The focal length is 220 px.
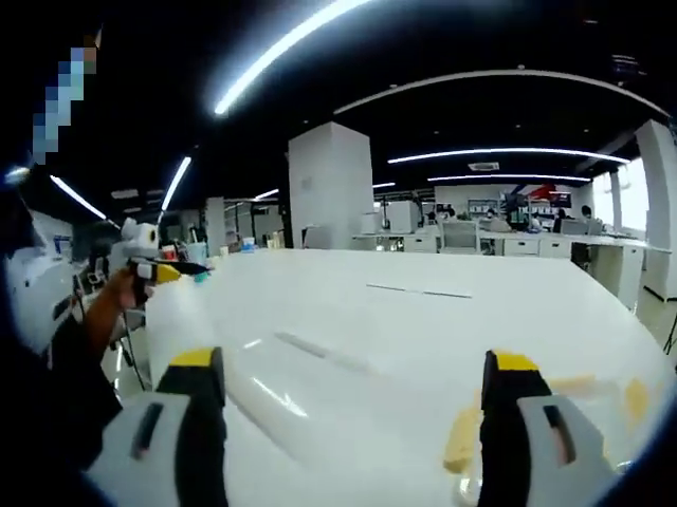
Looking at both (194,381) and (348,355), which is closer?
(194,381)

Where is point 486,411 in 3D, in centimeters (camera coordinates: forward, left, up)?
(6.3, -5.6, -6.4)

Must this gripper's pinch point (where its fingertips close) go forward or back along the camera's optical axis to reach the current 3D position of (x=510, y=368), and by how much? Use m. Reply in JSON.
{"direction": "back", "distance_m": 0.055}

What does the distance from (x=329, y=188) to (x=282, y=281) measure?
2704mm

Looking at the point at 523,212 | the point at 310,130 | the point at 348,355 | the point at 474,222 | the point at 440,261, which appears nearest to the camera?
the point at 348,355

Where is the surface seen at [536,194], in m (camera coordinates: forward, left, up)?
(4.690, -5.525, 1.840)

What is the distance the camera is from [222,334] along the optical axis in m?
0.36

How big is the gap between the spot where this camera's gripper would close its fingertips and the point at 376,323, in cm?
27.4

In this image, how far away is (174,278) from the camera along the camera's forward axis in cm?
25.7

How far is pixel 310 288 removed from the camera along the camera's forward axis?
0.64 m

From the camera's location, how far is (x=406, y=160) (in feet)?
16.04

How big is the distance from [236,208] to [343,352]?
650.4 cm

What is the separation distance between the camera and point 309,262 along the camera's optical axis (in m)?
1.10

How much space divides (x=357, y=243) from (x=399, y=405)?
321.3cm

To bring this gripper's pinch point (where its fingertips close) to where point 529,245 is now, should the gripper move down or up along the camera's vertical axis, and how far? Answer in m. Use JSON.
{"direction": "up", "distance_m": 0.169}

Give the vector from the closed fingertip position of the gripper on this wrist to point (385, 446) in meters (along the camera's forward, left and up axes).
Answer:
(0.010, -0.019, -0.108)

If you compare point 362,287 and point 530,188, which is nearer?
point 362,287

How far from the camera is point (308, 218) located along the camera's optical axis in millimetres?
3531

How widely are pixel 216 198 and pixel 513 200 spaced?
8.29 metres

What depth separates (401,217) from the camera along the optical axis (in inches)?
105.48

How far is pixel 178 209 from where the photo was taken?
5242 millimetres

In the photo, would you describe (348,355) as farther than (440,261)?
No

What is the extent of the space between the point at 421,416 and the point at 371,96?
3302 mm

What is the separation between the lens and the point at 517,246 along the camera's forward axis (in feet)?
5.93

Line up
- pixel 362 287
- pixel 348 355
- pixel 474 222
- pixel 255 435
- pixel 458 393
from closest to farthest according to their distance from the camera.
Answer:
pixel 255 435 → pixel 458 393 → pixel 348 355 → pixel 362 287 → pixel 474 222

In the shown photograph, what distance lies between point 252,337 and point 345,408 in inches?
9.13

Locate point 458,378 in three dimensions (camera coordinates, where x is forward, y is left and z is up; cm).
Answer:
(21.2, -12.8, -14.4)
